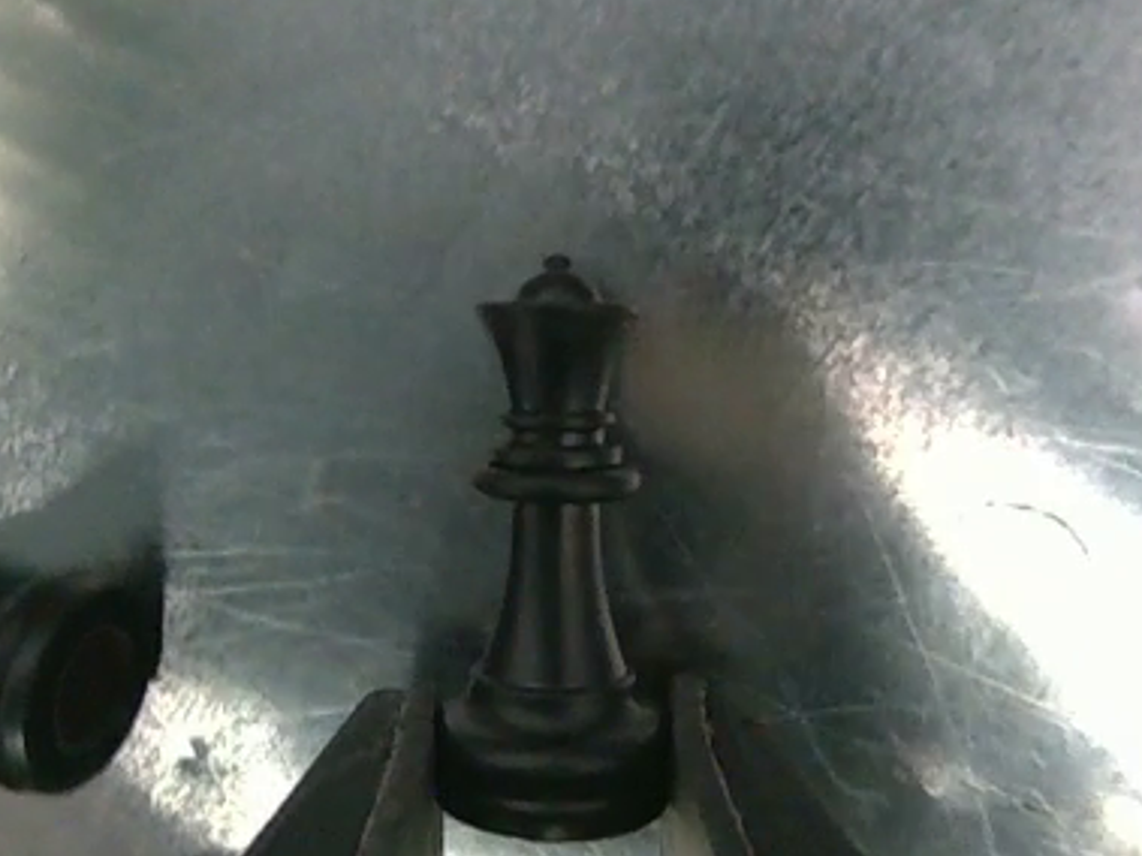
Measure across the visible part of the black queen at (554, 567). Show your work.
Real size ≈ 4.5 cm
Endpoints: (554, 257), (554, 839)
Apparent size = 839 − 257 = 582 px
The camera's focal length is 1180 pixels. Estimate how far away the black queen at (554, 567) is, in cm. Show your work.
Distance = focal length × real size ÷ apparent size = 1180 × 4.5 ÷ 582 = 9.1 cm
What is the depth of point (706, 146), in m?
0.095
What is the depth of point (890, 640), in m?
0.098
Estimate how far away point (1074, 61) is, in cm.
9.2
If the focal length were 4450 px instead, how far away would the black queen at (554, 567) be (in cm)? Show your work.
Distance = focal length × real size ÷ apparent size = 4450 × 4.5 ÷ 582 = 34.4 cm
